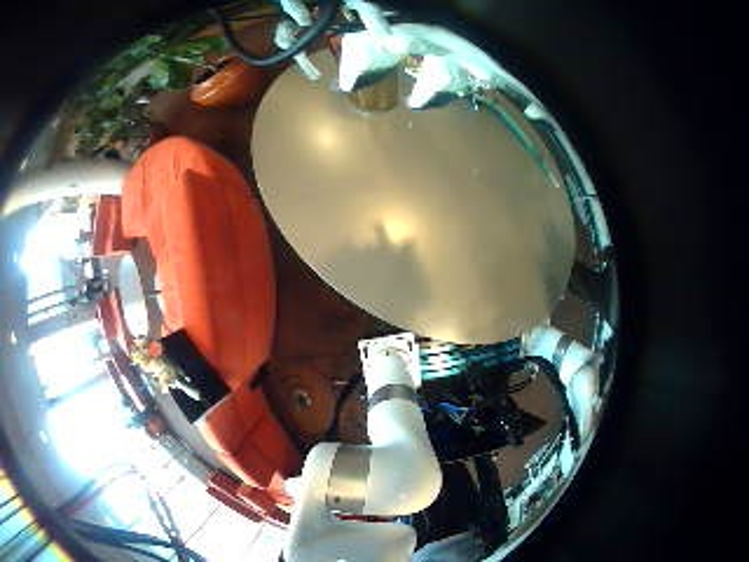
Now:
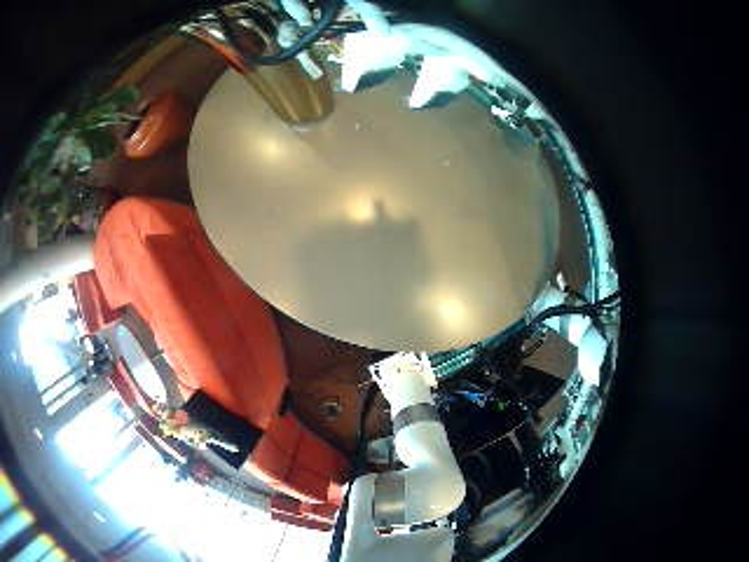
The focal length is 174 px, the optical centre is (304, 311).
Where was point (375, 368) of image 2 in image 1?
[365, 345]
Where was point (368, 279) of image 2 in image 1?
[385, 246]
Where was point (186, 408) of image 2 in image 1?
[163, 342]
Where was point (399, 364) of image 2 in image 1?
[389, 347]
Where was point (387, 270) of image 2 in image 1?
[404, 243]
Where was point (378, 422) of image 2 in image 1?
[341, 427]
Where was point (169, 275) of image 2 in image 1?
[196, 210]
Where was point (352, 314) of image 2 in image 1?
[361, 275]
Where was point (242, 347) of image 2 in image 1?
[238, 303]
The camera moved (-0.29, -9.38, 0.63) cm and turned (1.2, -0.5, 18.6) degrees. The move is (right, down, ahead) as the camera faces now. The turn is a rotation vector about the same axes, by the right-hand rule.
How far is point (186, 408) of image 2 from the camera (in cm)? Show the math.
In image 1: (163, 342)
Lens distortion: too large to triangulate
Depth by eye ≈ 61.4 cm
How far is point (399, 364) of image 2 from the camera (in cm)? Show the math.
In image 1: (389, 347)
Lens distortion: too large to triangulate
Depth by eye ≈ 36.0 cm
